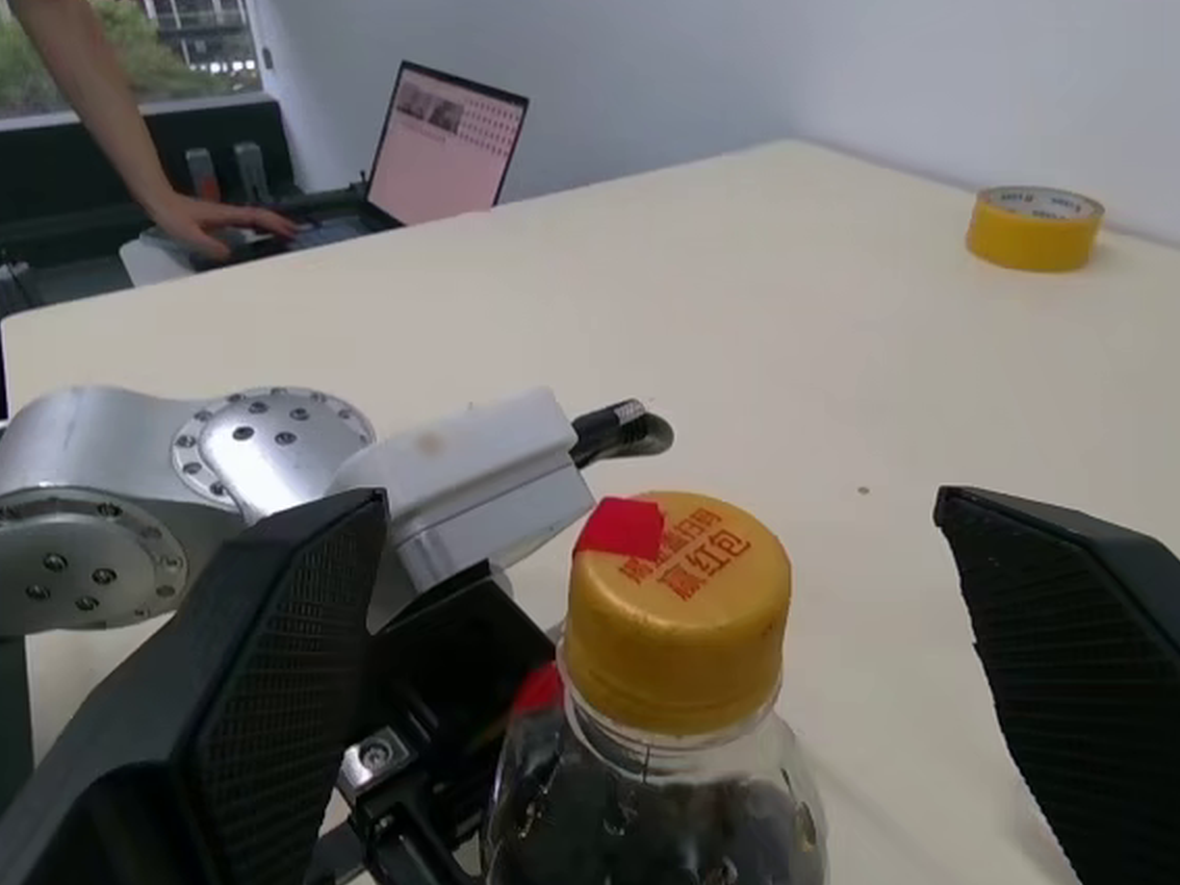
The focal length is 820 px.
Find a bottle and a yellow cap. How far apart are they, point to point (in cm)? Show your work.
Bottle: at (656, 808), depth ≈ 10.7 cm
Yellow cap: at (675, 642), depth ≈ 9.3 cm
Difference across the image ≈ 2.6 cm
Depth difference = 10.7 - 9.3 = 1.4 cm
Total distance = √(difference across the image² + depth difference²) = √(2.6² + 1.4²) = 3.0 cm
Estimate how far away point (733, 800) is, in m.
0.109
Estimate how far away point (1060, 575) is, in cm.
7.8
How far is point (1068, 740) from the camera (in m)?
0.076
